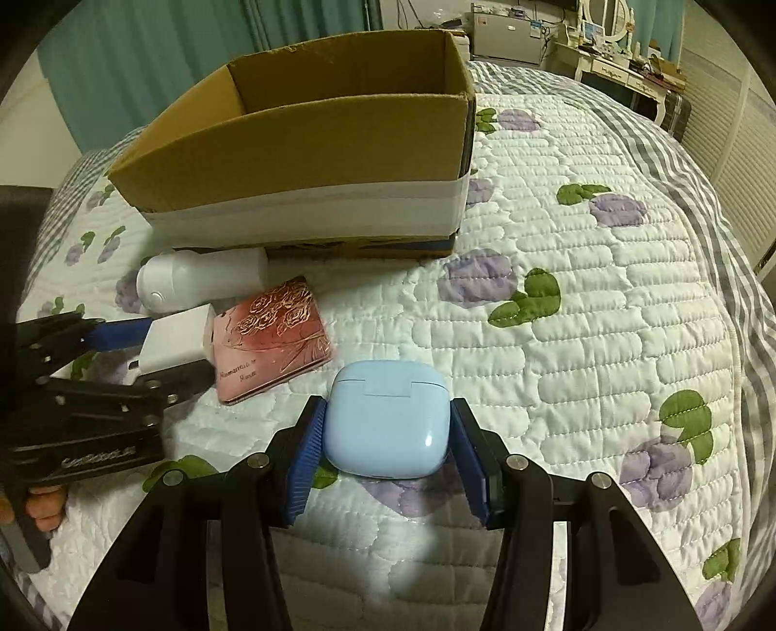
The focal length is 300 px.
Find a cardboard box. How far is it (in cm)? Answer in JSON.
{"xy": [340, 137], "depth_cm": 10.7}
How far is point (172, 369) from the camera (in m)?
0.128
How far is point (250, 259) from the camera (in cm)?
17.4
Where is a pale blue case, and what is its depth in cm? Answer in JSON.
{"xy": [386, 425], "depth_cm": 10.0}
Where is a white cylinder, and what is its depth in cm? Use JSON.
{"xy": [184, 279], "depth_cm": 16.4}
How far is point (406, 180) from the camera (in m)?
0.127
